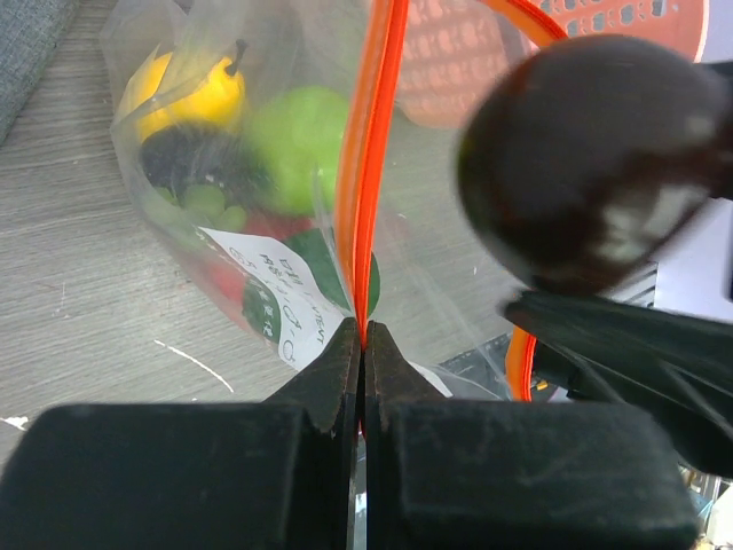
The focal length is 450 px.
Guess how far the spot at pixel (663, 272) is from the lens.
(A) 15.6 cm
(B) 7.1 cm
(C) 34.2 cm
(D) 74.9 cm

(D) 74.9 cm

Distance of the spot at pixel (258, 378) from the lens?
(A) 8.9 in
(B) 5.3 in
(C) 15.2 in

(C) 15.2 in

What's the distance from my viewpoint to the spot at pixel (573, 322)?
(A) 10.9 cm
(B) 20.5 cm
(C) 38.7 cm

(A) 10.9 cm

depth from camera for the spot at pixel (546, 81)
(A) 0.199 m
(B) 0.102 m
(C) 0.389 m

(B) 0.102 m

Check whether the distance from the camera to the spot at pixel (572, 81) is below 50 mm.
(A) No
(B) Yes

(A) No

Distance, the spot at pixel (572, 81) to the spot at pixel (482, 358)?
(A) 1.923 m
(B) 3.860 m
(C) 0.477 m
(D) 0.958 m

(C) 0.477 m

